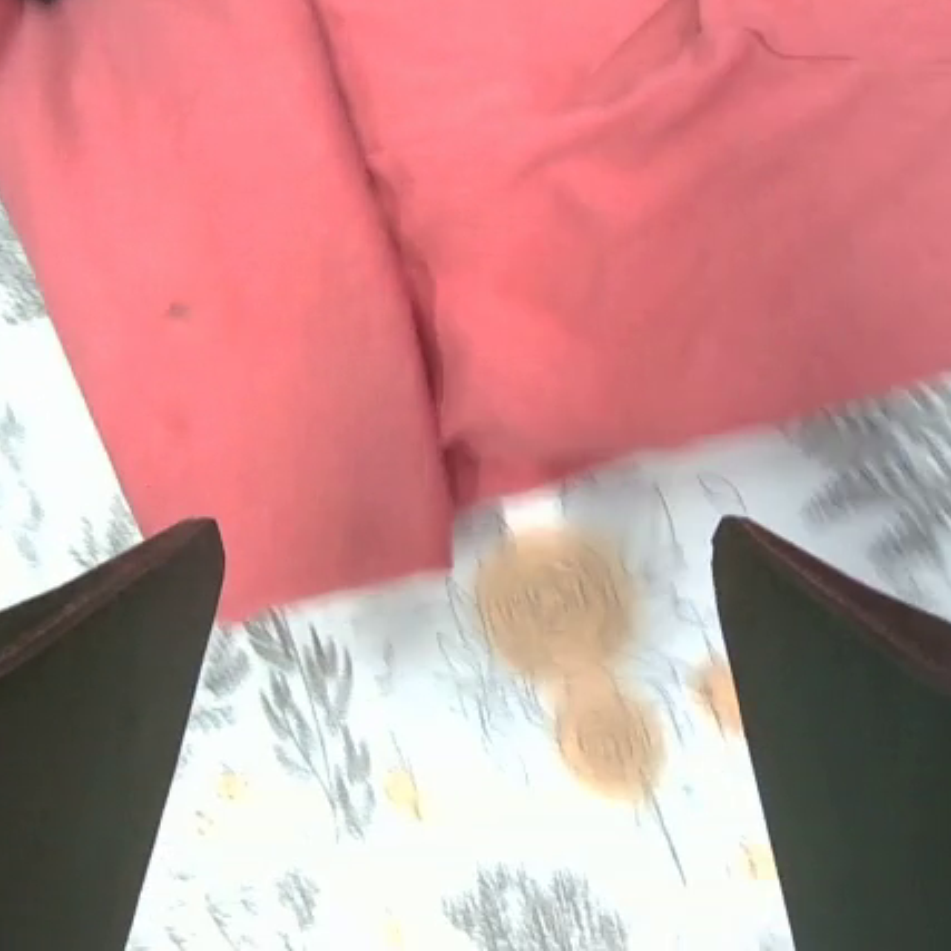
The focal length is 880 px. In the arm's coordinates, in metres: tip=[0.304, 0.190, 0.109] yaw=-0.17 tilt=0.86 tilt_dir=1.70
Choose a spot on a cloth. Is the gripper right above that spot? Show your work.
Cloth: pixel (747, 154)
Where the gripper would land: (575, 480)
Error right in the image ~ 0.042 m
Error up in the image ~ 0.081 m
Image right, in the arm's axes = (cos(yaw), sin(yaw)) = (cos(-0.17), sin(-0.17)) = (0.986, -0.169)
Image up, in the arm's axes = (-sin(yaw), cos(yaw)) = (0.169, 0.986)
Move = error right * image right + error up * image up = 0.042 * (0.986, -0.169) + 0.081 * (0.169, 0.986) = (0.055, 0.073) m
Goal = tip + move = (0.304, 0.190) + (0.055, 0.073) = (0.359, 0.263) m
Length of the move = sqrt(0.055**2 + 0.073**2) = 0.091 m
Lined up (within 0.02 m)? 0.091 >= 0.02, so no
